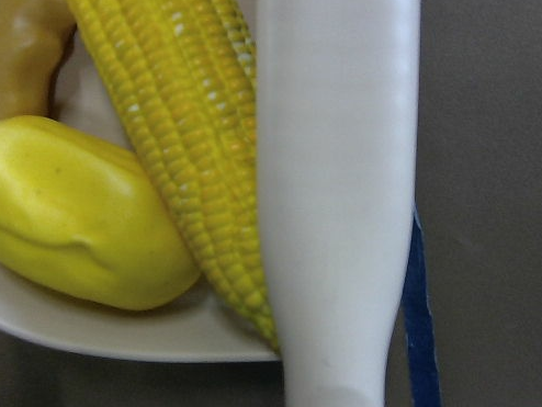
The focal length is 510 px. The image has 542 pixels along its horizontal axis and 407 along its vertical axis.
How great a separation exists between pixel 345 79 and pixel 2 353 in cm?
23.1

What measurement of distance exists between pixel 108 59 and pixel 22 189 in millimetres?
49

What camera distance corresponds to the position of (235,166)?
14.4 centimetres

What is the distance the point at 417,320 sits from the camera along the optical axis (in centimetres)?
18.4

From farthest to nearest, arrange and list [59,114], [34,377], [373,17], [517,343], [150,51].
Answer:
1. [34,377]
2. [59,114]
3. [517,343]
4. [150,51]
5. [373,17]

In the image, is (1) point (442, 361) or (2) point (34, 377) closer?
(1) point (442, 361)

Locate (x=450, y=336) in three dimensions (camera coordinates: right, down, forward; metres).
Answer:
(0.063, 0.047, 0.180)

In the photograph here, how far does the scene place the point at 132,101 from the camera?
0.154m

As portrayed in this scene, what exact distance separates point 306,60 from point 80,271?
102 millimetres

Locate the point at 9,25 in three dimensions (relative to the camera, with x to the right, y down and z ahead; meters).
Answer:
(-0.095, -0.065, 0.183)

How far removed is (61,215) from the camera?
0.527 ft

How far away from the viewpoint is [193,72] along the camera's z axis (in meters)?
0.147

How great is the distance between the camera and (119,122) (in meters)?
0.199

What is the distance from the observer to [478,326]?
0.578 feet

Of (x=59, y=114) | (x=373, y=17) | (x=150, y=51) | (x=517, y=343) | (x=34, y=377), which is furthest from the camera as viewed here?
(x=34, y=377)

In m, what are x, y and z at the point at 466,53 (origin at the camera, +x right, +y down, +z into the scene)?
(0.068, -0.052, 0.172)

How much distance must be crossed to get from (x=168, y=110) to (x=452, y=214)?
0.338 feet

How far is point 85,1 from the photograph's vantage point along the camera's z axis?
0.525 feet

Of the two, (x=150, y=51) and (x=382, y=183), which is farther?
(x=150, y=51)

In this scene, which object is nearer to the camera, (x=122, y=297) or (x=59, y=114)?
(x=122, y=297)

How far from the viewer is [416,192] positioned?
7.15 inches

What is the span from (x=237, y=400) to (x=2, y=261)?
10.5cm

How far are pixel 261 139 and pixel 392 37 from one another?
3.9cm
